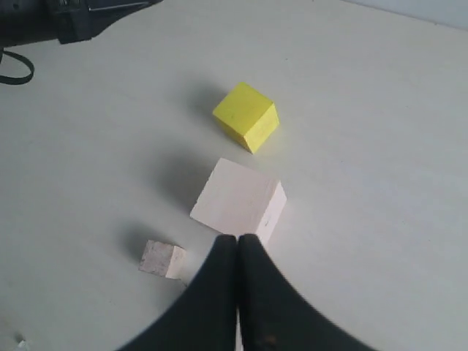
Input: How far to the side of the end effector does the small cube at pixel (163, 259) lie? Give it in m. A rough figure will do.
Output: Left 0.08m
Input: Would you say the bright yellow cube at pixel (246, 113) is less than 0.3m from the gripper's fingertips? (yes/no)
Output: No
Input: The small cube at pixel (163, 259): how far in front of the fingers, along the direction the hand points? Give it in m. A rough figure will do.
Output: 0.28m
